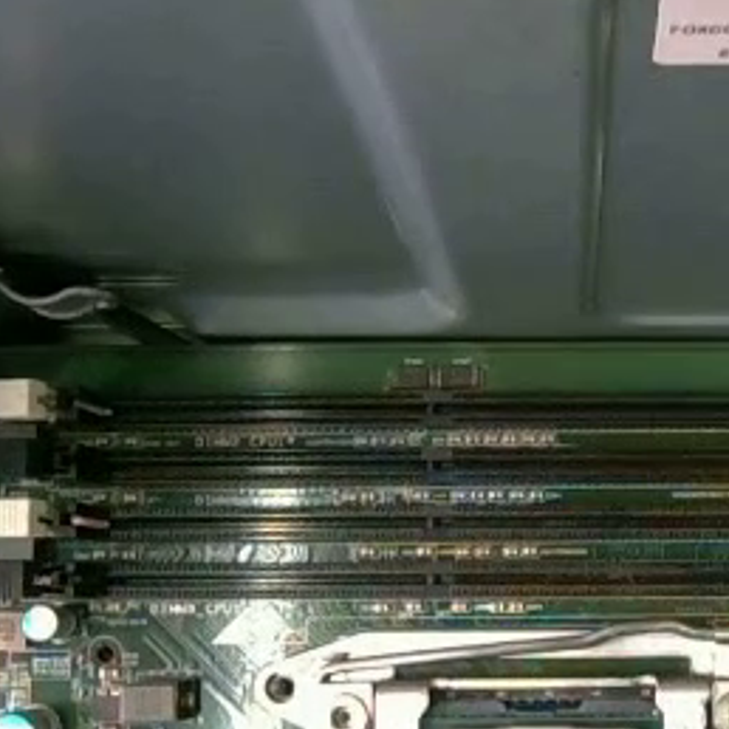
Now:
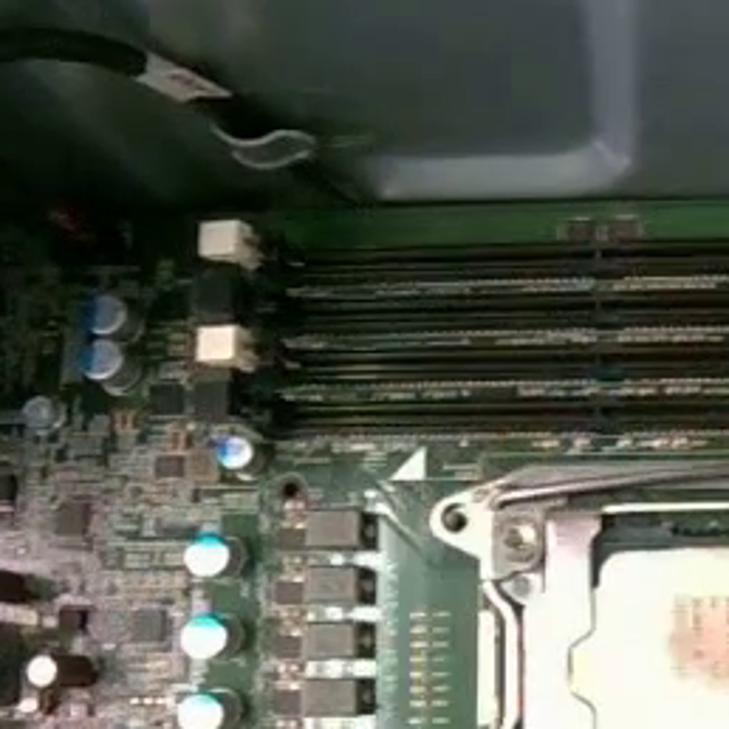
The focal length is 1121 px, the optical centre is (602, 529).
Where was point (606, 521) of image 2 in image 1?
[436, 696]
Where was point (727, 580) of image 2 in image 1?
out of view
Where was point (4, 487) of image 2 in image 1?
out of view
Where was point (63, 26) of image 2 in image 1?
out of view
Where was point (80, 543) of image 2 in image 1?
out of view
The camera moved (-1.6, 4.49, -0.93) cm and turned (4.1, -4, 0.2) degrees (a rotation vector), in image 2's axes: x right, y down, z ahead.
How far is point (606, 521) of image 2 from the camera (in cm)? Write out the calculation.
Same point in image 1: (436, 696)
Lens distortion: small
Corrected for the turn = (436, 696) rotated by (-4.1, 4, -0.2) degrees = (514, 778)
Disparity in y = 778 - 521 = 257 px
Pixels from centre = 778 - 529 = 249 px
Depth = (focal length × move down - pixels from centre × move ahead) / disparity = (1121 × 4.49 - 249 × (-0.93)) / 257 = (5033.29 - (-231.57)) / 257 = 5264.86 / 257 = 20.5 cm
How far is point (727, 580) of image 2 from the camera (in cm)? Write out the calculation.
Same point in image 1: out of view, so can't triangulate
Depth ≈ 19.9 cm
